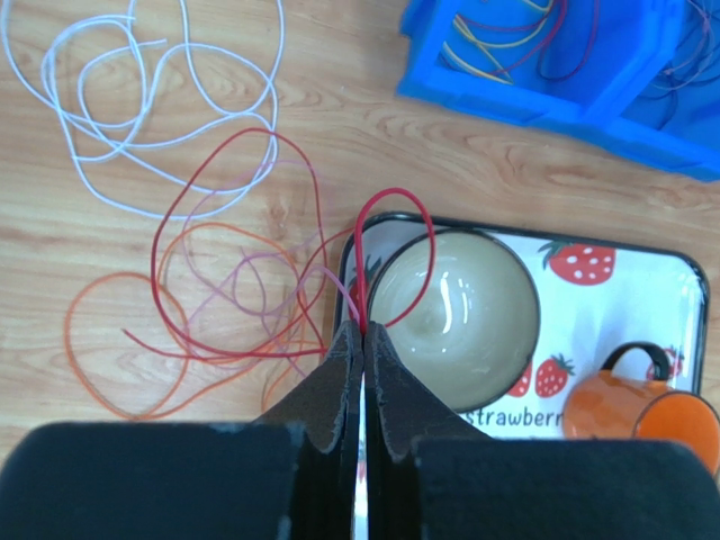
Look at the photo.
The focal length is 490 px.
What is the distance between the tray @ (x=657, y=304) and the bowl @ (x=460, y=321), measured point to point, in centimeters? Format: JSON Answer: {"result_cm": 20.8}
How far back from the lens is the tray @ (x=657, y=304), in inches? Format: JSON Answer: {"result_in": 17.6}
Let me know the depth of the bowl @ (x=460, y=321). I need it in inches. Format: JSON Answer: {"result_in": 15.3}
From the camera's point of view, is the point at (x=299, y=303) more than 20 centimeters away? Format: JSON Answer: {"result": true}
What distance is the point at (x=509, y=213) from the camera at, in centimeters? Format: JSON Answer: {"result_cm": 42.0}
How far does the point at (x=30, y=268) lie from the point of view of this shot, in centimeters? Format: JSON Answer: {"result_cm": 33.7}
